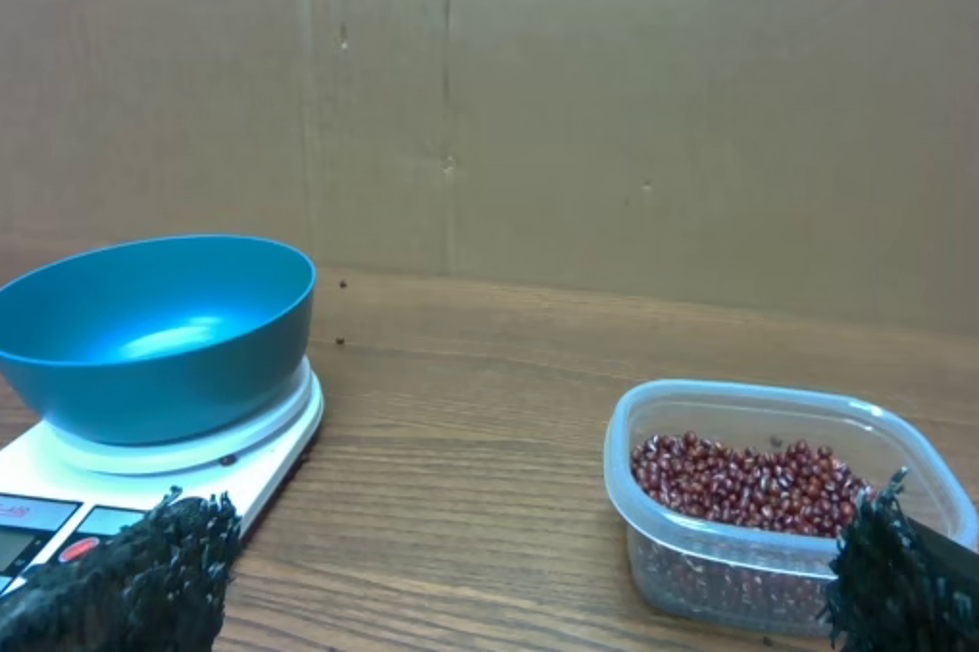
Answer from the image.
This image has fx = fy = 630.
<question>Would a person facing the camera need to reach to their right to get the white scale at column 62, row 489?</question>
<answer>yes</answer>
<question>If the hand sits mid-frame, which side of it, right or left, has less room to spare because of the white scale at column 62, row 489?</question>
<answer>left</answer>
